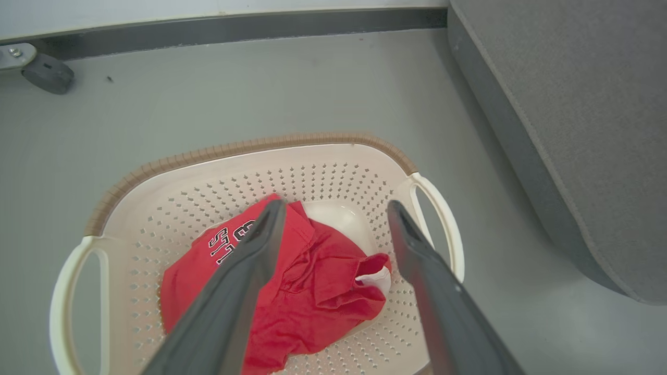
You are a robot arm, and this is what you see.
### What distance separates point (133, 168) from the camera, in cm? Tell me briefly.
Looking through the camera, point (133, 168) is about 36.6 centimetres away.

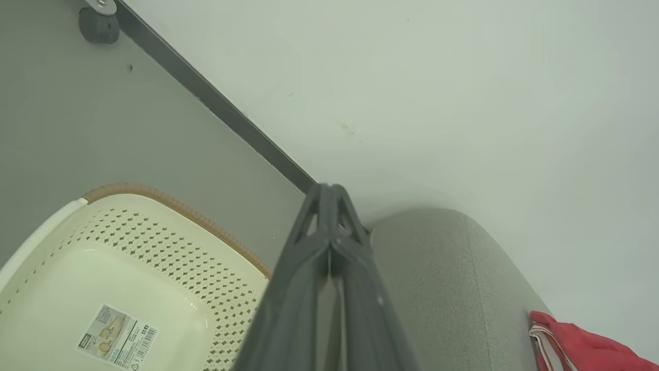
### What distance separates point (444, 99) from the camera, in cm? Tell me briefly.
Looking through the camera, point (444, 99) is about 59.5 centimetres away.

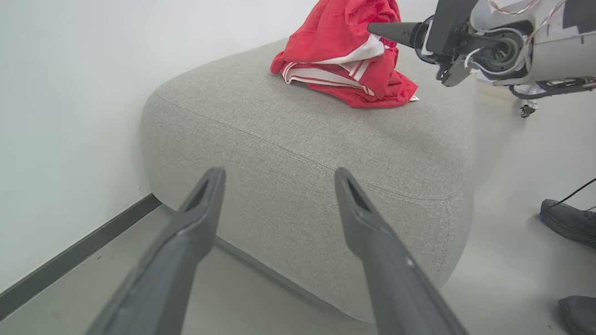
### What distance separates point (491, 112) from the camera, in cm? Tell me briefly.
Looking through the camera, point (491, 112) is about 150.1 centimetres away.

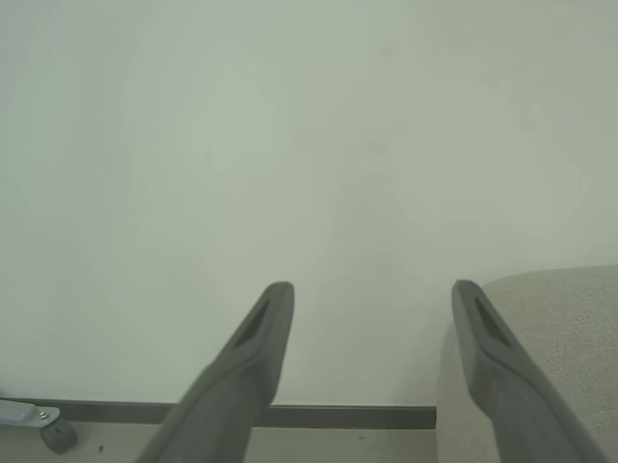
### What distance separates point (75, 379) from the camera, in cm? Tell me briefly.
Looking through the camera, point (75, 379) is about 77.3 centimetres away.

